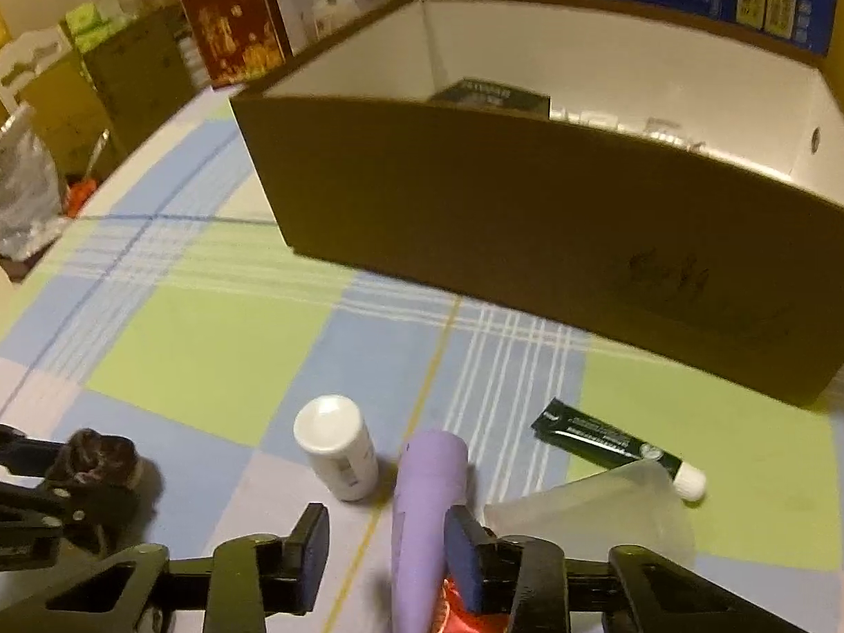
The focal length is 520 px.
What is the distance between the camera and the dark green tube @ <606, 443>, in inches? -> ~8.3 inches
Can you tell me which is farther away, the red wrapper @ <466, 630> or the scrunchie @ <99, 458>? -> The scrunchie
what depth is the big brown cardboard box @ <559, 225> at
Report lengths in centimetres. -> ~21.4 centimetres
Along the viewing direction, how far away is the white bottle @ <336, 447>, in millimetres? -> ~192 millimetres
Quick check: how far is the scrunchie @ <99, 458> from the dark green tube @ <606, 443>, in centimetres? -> ~23.4 centimetres
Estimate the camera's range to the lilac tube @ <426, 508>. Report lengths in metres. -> ~0.187 metres
